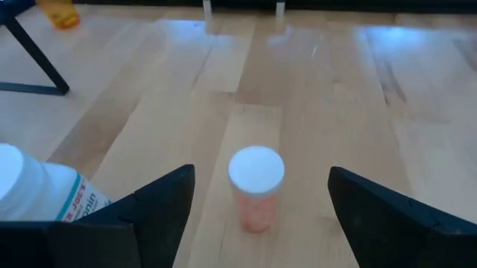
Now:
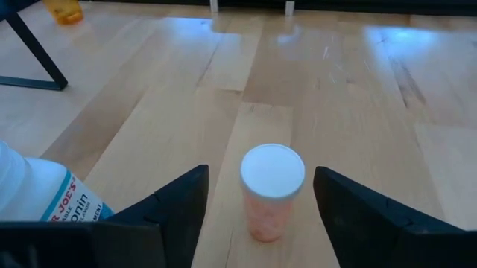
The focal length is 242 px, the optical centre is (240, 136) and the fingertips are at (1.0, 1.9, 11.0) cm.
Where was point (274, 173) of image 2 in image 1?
[258, 171]
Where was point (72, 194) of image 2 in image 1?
[83, 194]
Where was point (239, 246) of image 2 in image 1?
[231, 236]
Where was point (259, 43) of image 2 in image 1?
[251, 44]
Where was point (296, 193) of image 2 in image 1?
[277, 188]
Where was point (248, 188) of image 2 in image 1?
[236, 185]
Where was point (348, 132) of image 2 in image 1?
[332, 130]
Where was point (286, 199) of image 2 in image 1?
[268, 194]
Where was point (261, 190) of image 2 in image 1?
[247, 186]
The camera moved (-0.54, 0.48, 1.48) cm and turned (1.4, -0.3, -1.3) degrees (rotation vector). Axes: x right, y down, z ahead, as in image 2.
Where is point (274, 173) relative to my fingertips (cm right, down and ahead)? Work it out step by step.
In image 1: (258, 171)
Lens distortion: small
Without the rotation = (258, 171) rotated by (-1.4, 0.3, 1.3) degrees = (258, 177)
Disparity in x = 258 − 274 = -16 px
Pixels from centre = 258 − 240 = 18 px
Depth = (focal length × move right − pixels from centre × move ahead) ÷ disparity = (242 × (-0.54) − 18 × 1.48) ÷ (-16) = (-130.68 − 26.64) ÷ (-16) = -157.32 ÷ (-16) = 9.8 cm
Right of the camera = (x − centre x) × depth ÷ focal length = (274 − 240) × 9.8 ÷ 242 = 1.4 cm
Down from the camera = (y − centre y) × depth ÷ focal length = (173 − 136) × 9.8 ÷ 242 = 1.5 cm
From the fingertips = (right, down, depth) − fingertips = (1.4, 1.5, 9.8) − (1.0, 1.9, 11.0) = (0.4, -0.4, -1.2) cm
Between the fingers? yes
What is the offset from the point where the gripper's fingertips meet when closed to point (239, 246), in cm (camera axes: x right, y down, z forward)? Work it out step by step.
In image 1: (231, 236)
Lens distortion: small
Without the rotation = (231, 236) rotated by (-1.4, 0.3, 1.3) degrees = (230, 243)
Disparity in x = 230 − 239 = -9 px, too small to triangulate
Estimated depth ≈ 13.8 cm
Right of the camera = (x − centre x) × depth ÷ focal length = (239 − 240) × 13.8 ÷ 242 = -0.1 cm
Down from the camera = (y − centre y) × depth ÷ focal length = (246 − 136) × 13.8 ÷ 242 = 6.3 cm
From the fingertips = (right, down, depth) − fingertips = (-0.1, 6.3, 13.8) − (1.0, 1.9, 11.0) = (-1.1, 4.4, 2.8) cm
Between the fingers? no
